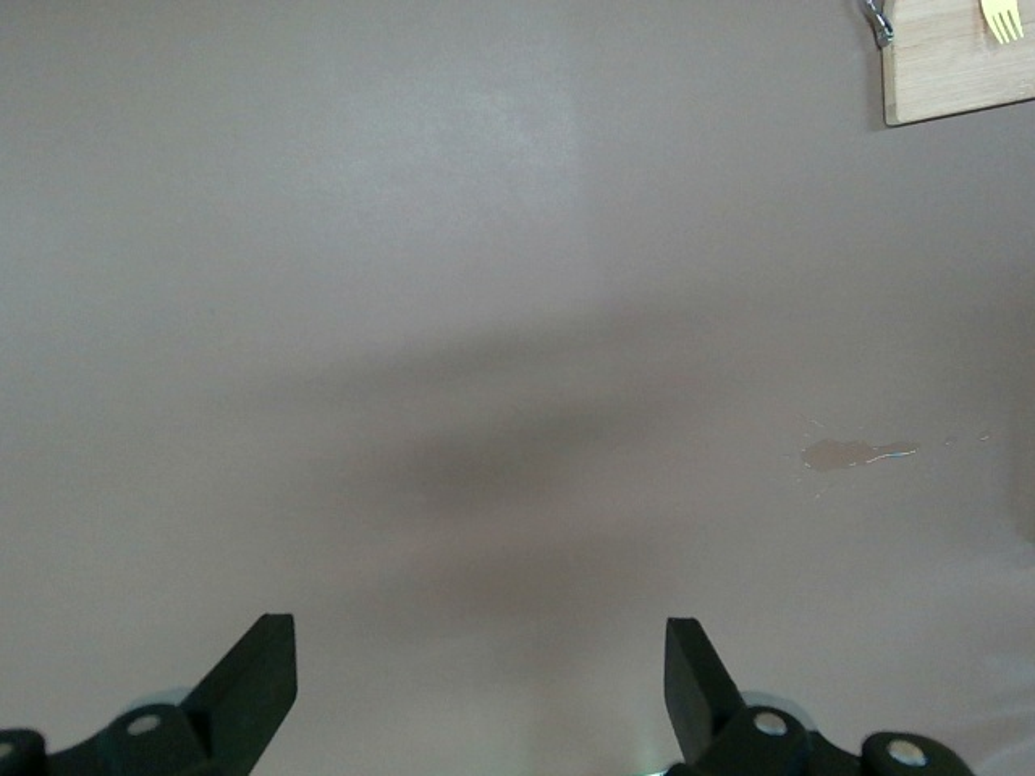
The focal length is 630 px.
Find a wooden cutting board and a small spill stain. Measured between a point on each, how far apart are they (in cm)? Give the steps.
Wooden cutting board: pixel (946, 68), depth ≈ 49.8 cm
Small spill stain: pixel (832, 453), depth ≈ 58.1 cm
Offset across the image ≈ 32.0 cm
Depth offset = 58.1 - 49.8 = 8.3 cm
Total distance = √(offset across the image² + depth offset²) = √(32.0² + 8.3²) = 33.1 cm
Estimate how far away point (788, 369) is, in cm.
55.7
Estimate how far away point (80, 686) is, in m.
0.593
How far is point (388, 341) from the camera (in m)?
0.526
